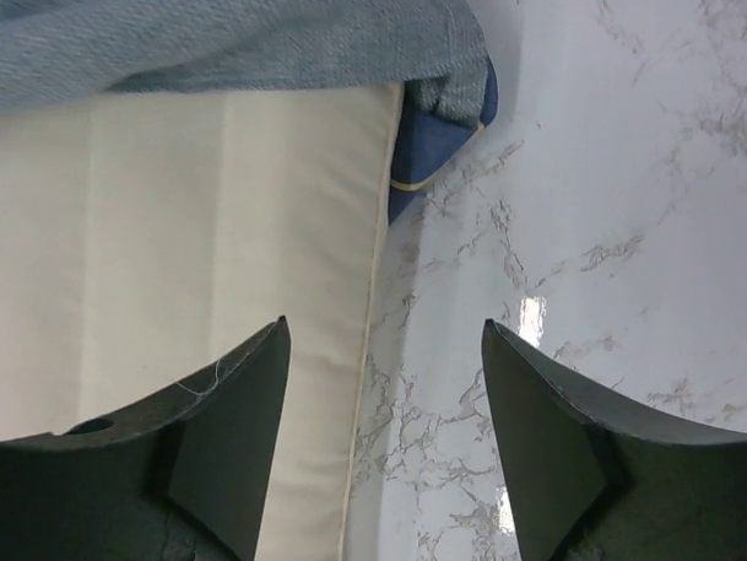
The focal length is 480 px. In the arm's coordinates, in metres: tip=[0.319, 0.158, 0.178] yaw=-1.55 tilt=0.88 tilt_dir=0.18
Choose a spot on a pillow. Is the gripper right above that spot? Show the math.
Pillow: at (185, 254)
Spot straight below the gripper: (434, 298)
Error right in the picture ≈ -0.116 m
Error up in the picture ≈ 0.027 m
Picture right, in the arm's axes = (cos(yaw), sin(yaw)) = (cos(-1.55), sin(-1.55)) = (0.021, -1.000)
Picture up, in the arm's axes = (-sin(yaw), cos(yaw)) = (1.000, 0.021)
Move = error right × picture right + error up × picture up = -0.116 × (0.021, -1.000) + 0.027 × (1.000, 0.021) = (0.025, 0.117) m
Goal = tip + move = (0.319, 0.158) + (0.025, 0.117) = (0.344, 0.275) m
Length of the move = √(0.025² + 0.117²) = 0.120 m
Lined up (within 0.02 m)? 0.120 ≥ 0.02, so no
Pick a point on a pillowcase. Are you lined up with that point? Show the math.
Pillowcase: at (247, 27)
Spot straight below the gripper: (434, 298)
Error right in the picture ≈ -0.065 m
Error up in the picture ≈ 0.119 m
Picture right, in the arm's axes = (cos(yaw), sin(yaw)) = (cos(-1.55), sin(-1.55)) = (0.021, -1.000)
Picture up, in the arm's axes = (-sin(yaw), cos(yaw)) = (1.000, 0.021)
Move = error right × picture right + error up × picture up = -0.065 × (0.021, -1.000) + 0.119 × (1.000, 0.021) = (0.118, 0.067) m
Goal = tip + move = (0.319, 0.158) + (0.118, 0.067) = (0.437, 0.225) m
Length of the move = √(0.118² + 0.067²) = 0.136 m
Lined up (within 0.02 m)? 0.136 ≥ 0.02, so no
